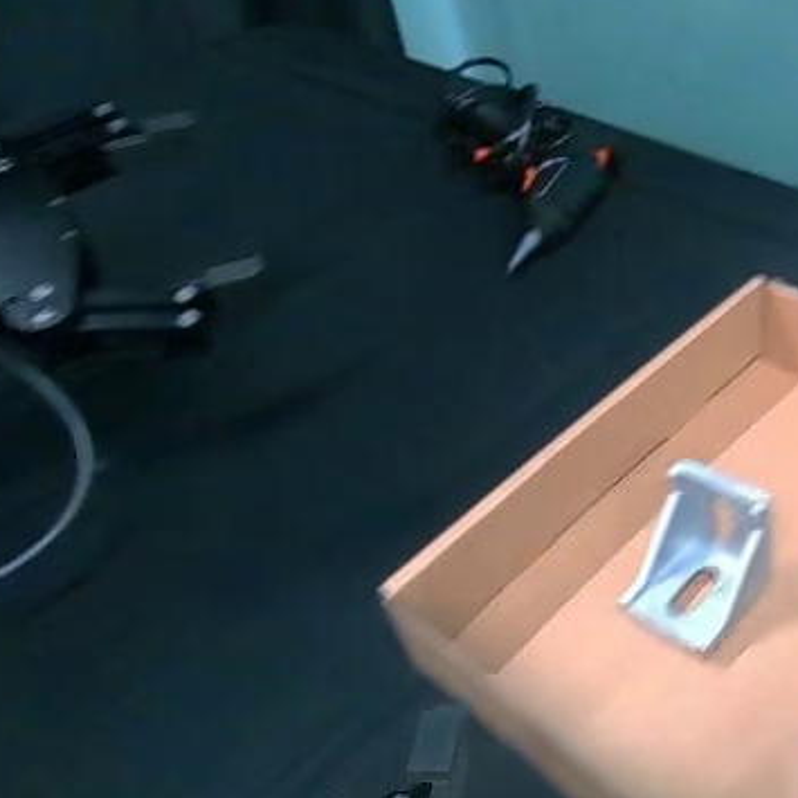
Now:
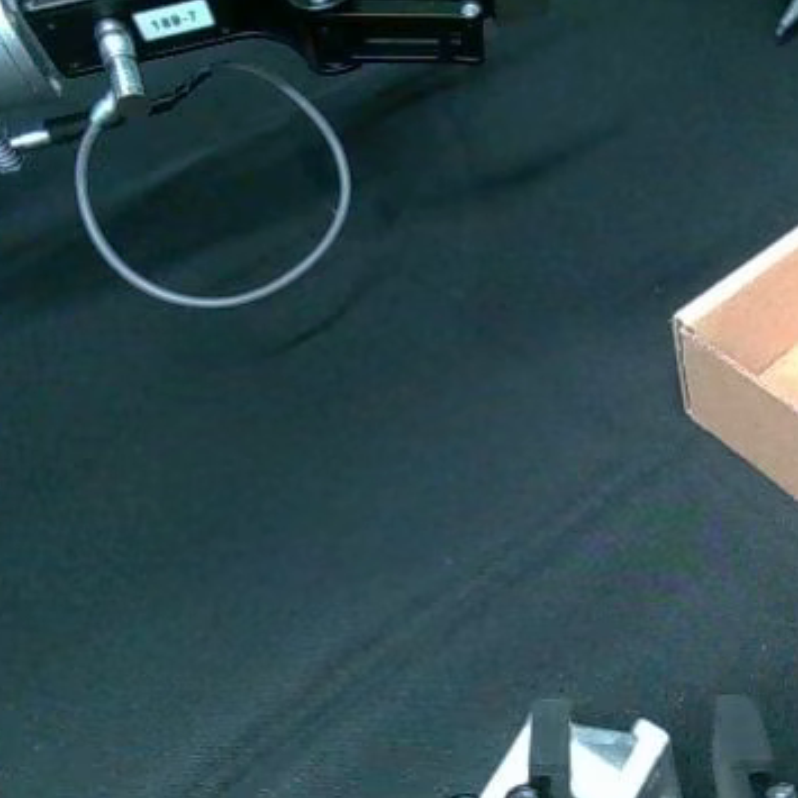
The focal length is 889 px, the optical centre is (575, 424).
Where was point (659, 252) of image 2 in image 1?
[395, 492]
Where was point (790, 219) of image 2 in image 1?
[512, 453]
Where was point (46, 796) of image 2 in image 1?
out of view
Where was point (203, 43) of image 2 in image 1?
out of view
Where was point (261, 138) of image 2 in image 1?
[23, 378]
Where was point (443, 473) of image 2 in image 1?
[183, 737]
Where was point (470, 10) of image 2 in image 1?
[189, 317]
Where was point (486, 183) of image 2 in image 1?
[241, 423]
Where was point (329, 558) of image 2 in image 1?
out of view
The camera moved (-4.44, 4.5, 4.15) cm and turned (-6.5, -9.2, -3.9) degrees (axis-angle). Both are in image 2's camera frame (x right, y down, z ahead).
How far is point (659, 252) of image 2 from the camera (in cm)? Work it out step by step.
Same point in image 1: (395, 492)
Lens distortion: small
Corrected for the turn = (395, 492) rotated by (6.5, 9.2, 3.9) degrees = (540, 383)
Parallax in y = 383 - 252 = 131 px
Pixels from centre = 383 - 424 = -41 px
Depth = (focal length * move down - pixels from centre * move ahead) / parallax = (889 * 4.5 - (-41) * 4.15) / 131 = (4000.5 - (-170.15)) / 131 = 4170.65 / 131 = 31.8 cm
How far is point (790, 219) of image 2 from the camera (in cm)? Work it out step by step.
Same point in image 1: (512, 453)
Lens distortion: small
Corrected for the turn = (512, 453) rotated by (6.5, 9.2, 3.9) degrees = (657, 352)
Parallax in x = 657 - 790 = -133 px
Pixels from centre = 657 - 575 = 82 px
Depth = (focal length * move right - pixels from centre * move ahead) / parallax = (889 * (-4.44) - 82 * 4.15) / (-133) = (-3947.16 - 340.3) / (-133) = -4287.46 / (-133) = 32.2 cm
